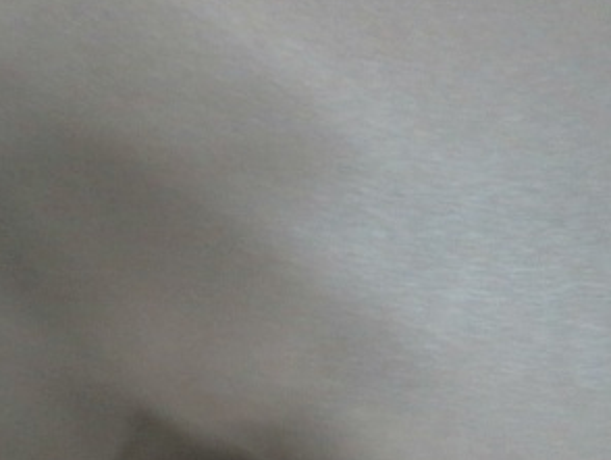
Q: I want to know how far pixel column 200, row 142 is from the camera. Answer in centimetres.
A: I'd estimate 15.0 centimeters.
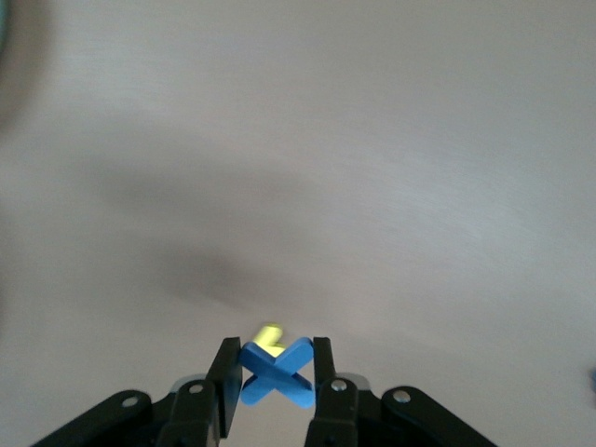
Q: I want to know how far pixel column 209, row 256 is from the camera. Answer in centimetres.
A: I'd estimate 25.6 centimeters.
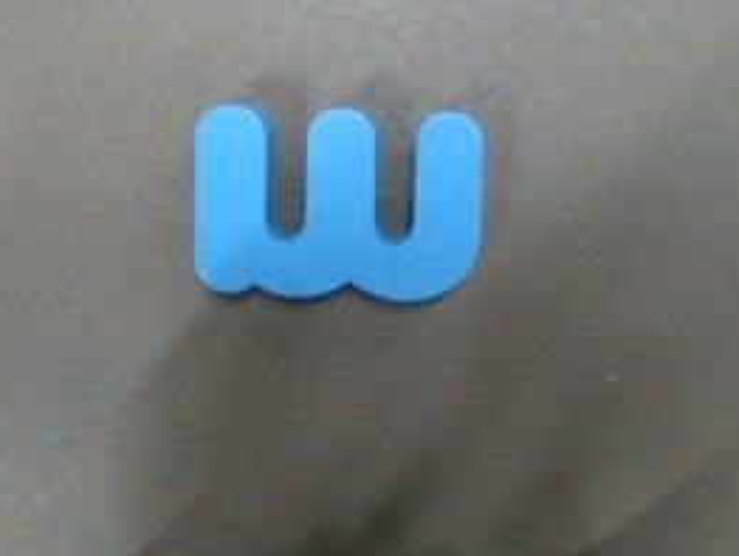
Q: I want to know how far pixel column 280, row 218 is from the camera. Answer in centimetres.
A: I'd estimate 14.4 centimeters.
